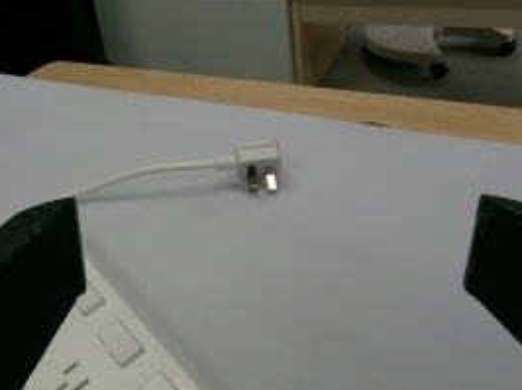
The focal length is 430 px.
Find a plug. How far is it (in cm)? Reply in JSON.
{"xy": [260, 153], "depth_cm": 32.9}
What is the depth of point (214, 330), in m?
0.251
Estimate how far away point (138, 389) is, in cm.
20.4
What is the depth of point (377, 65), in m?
1.752
